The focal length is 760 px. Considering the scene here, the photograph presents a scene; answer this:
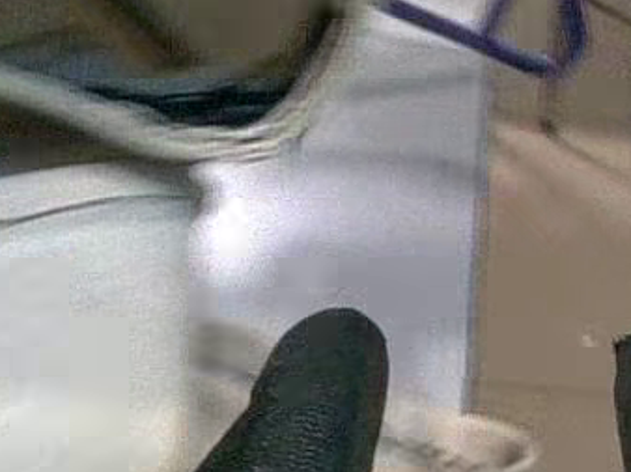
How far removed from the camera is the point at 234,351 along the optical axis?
0.204 meters

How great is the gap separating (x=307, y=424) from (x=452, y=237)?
0.167m

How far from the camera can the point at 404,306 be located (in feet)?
0.706

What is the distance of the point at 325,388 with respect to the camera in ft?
0.243

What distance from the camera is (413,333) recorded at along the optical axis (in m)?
0.209

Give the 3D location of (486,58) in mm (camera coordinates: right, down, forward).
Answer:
(63, -65, 278)

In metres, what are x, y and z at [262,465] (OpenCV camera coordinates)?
(-0.004, 0.020, 0.065)

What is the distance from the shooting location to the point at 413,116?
0.868 feet

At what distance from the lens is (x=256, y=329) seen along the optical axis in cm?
21.2

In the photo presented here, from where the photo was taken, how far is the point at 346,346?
0.083 m

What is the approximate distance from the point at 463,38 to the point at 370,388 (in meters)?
0.232

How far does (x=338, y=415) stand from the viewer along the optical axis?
7.1 cm

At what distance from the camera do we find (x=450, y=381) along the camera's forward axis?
0.198m

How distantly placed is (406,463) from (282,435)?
11.2 centimetres

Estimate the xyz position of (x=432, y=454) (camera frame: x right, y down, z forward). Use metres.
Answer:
(0.027, 0.051, 0.172)
